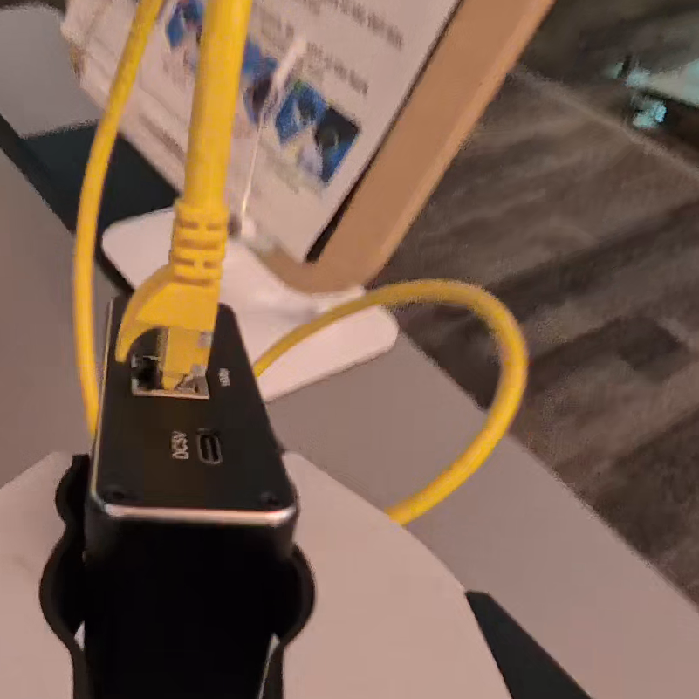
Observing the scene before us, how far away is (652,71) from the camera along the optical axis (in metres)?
3.40

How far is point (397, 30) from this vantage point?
36.9 cm

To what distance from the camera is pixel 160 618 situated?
3.48 inches

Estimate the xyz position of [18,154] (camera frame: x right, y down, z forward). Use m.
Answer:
(-0.318, -0.180, 0.662)

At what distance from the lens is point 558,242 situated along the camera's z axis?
227.2 cm

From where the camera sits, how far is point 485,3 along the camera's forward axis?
0.34m

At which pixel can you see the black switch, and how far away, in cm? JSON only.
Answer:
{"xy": [185, 615], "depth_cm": 8.9}

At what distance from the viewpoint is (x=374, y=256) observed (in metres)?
0.38

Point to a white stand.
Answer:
(322, 353)

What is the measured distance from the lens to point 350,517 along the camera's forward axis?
0.356ft

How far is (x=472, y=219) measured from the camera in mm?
2268

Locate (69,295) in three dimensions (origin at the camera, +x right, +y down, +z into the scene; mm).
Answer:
(-225, -41, 540)
